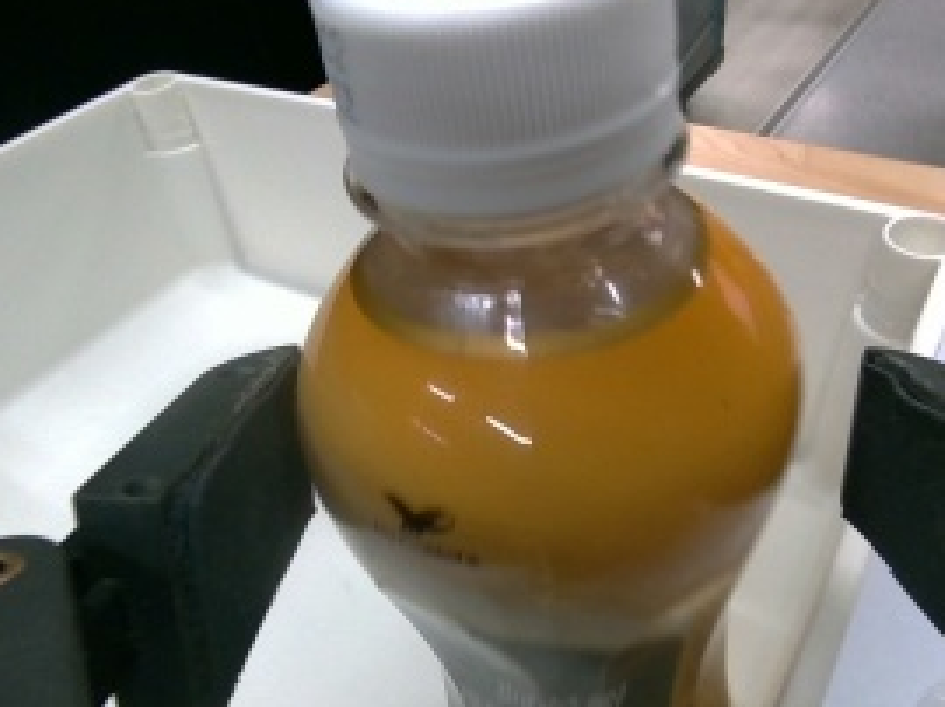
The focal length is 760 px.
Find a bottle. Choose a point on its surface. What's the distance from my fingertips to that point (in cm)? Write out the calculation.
Where the fingertips would meet: pixel (597, 414), depth ≈ 11.2 cm
Bottle: pixel (551, 379), depth ≈ 6.4 cm
Ahead = object depth - fingertip depth = 6.4 - 11.2 = -4.8 cm
Right of the fingertips ≈ -0.8 cm
Down from the fingertips ≈ -0.6 cm
Distance = sqrt(ahead^2 + right^2 + down^2) = sqrt((-4.8)^2 + (-0.8)^2 + (-0.6)^2) = 4.9 cm
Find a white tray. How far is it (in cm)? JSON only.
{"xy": [26, 299], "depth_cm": 27.4}
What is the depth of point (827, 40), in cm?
215.4
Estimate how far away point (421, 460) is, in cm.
6.6
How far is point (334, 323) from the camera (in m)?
0.08
